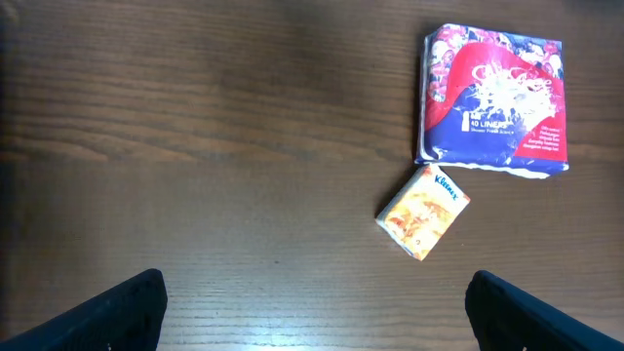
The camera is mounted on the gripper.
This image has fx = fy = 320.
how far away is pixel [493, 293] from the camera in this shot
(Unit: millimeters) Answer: 81 mm, roughly.
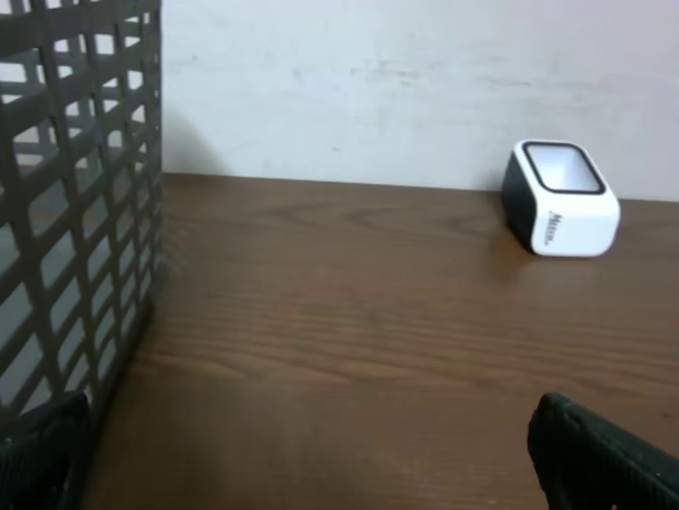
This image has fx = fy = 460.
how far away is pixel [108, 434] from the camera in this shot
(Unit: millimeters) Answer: 272 mm, roughly.
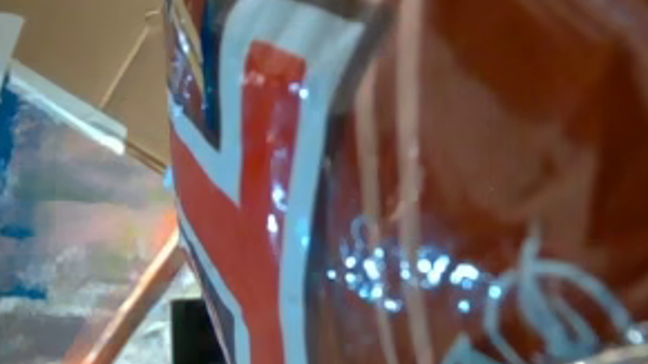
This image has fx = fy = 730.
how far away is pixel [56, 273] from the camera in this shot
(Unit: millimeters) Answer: 1118 mm, roughly.
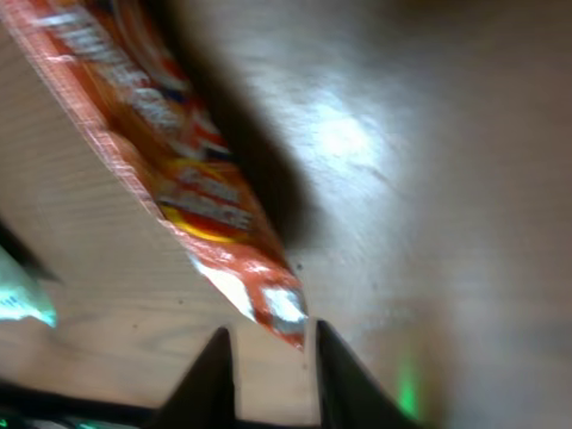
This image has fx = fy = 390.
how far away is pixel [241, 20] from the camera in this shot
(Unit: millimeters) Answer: 93 mm, roughly.
